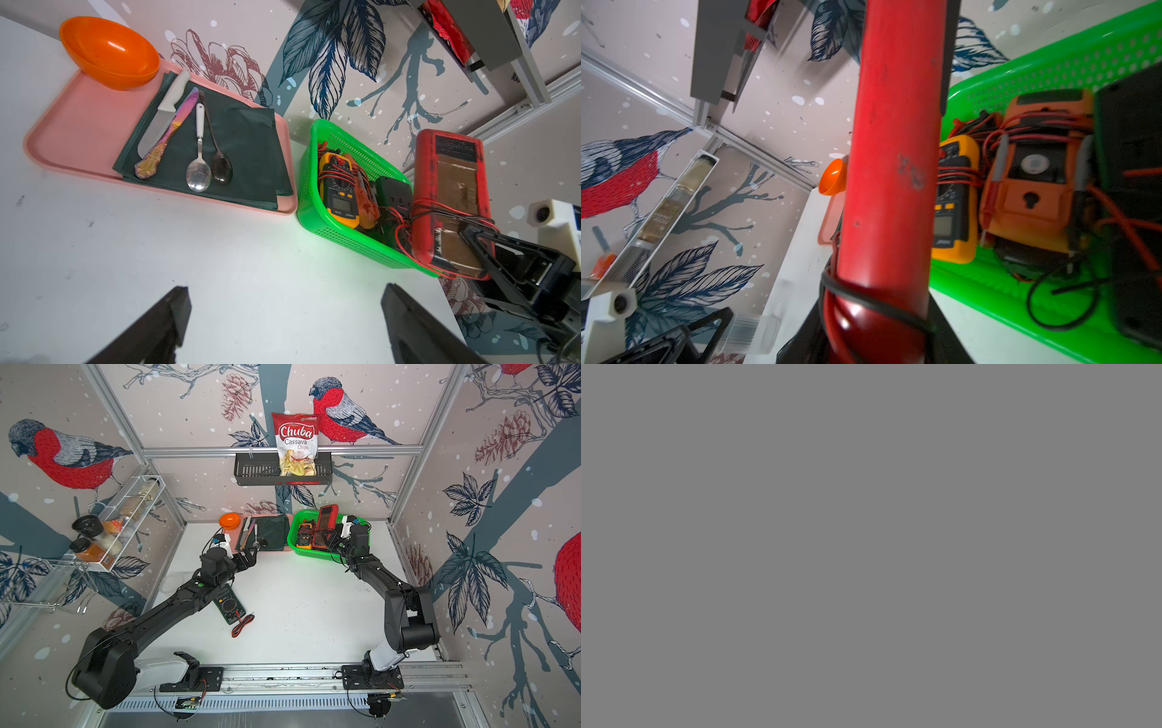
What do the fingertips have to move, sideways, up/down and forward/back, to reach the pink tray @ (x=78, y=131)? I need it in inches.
Estimate: 10.8 in to the left, 0.7 in up and 8.0 in forward.
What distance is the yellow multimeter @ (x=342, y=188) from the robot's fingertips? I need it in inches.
It's 12.0 in.
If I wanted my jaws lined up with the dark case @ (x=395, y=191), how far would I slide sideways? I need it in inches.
Close to 9.7 in to the right.
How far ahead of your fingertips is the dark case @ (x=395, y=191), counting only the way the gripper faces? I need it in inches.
13.2 in more.
